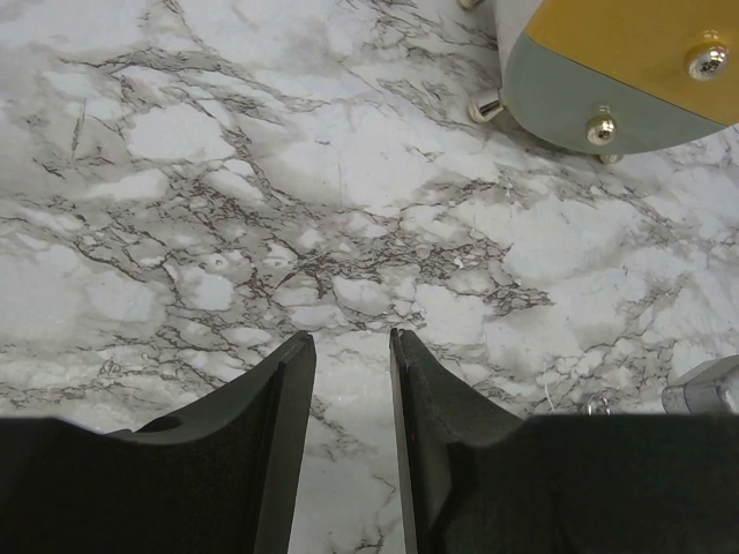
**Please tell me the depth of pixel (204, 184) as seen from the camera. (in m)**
0.266m

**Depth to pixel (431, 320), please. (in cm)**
30.7cm

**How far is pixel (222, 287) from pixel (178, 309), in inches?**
1.0in

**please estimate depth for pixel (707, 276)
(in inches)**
18.3in

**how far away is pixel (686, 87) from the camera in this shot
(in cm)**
31.5cm

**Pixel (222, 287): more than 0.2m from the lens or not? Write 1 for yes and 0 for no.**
1

